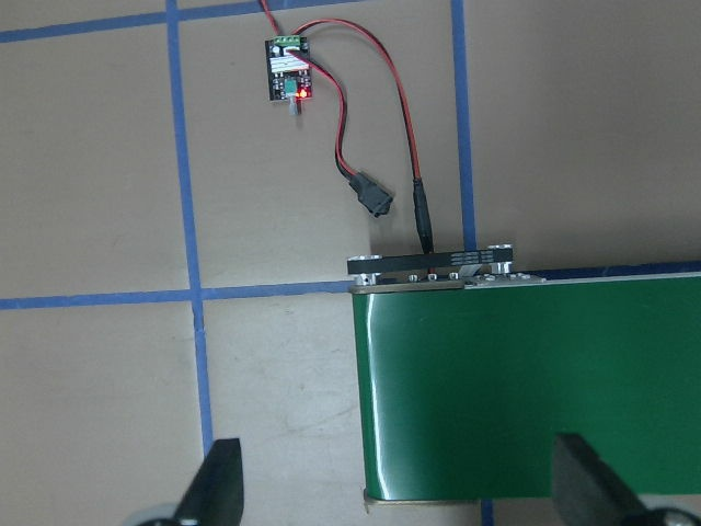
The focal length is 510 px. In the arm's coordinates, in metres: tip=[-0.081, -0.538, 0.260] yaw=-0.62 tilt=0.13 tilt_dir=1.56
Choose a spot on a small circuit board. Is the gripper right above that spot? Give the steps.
Small circuit board: pixel (288, 73)
Where the gripper would land: (394, 344)
Error right in the picture ≈ -0.083 m
Error up in the picture ≈ 0.214 m
Picture right, in the arm's axes = (cos(yaw), sin(yaw)) = (cos(-0.62), sin(-0.62)) = (0.814, -0.581)
Picture up, in the arm's axes = (-sin(yaw), cos(yaw)) = (0.581, 0.814)
Move = error right × picture right + error up × picture up = -0.083 × (0.814, -0.581) + 0.214 × (0.581, 0.814) = (0.057, 0.222) m
Goal = tip + move = (-0.081, -0.538) + (0.057, 0.222) = (-0.024, -0.316) m
Length of the move = √(0.057² + 0.222²) = 0.229 m
Lined up (within 0.02 m)? 0.229 ≥ 0.02, so no
